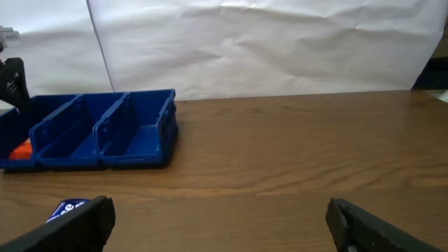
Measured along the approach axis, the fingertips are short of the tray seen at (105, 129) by 24.0 cm.
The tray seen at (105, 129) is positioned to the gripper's left.
